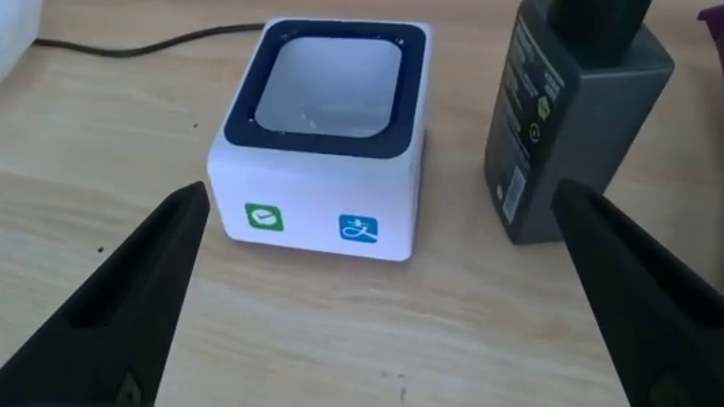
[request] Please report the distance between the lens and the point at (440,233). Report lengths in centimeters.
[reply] 23.1 cm
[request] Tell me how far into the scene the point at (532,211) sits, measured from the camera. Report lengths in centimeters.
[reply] 20.3 cm
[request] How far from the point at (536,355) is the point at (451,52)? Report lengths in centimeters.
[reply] 23.2 cm
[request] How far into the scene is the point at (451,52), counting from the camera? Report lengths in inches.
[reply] 13.3 in
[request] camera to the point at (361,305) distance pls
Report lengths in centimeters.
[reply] 20.7 cm
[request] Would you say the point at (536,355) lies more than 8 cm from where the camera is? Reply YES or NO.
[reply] YES
